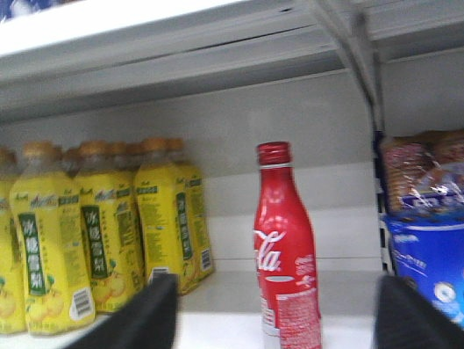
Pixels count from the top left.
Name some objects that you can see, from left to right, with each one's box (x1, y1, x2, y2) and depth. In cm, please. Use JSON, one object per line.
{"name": "yellow bottle", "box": [0, 147, 26, 334], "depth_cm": 48.9}
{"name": "yellow bottle", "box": [10, 141, 96, 334], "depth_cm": 46.7}
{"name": "yellow bottle", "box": [75, 141, 144, 312], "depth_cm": 52.3}
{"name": "yellow bottle", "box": [109, 142, 146, 291], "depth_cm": 57.8}
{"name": "yellow bottle", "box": [134, 138, 197, 294], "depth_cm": 56.7}
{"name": "yellow bottle", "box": [168, 138, 214, 281], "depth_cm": 65.9}

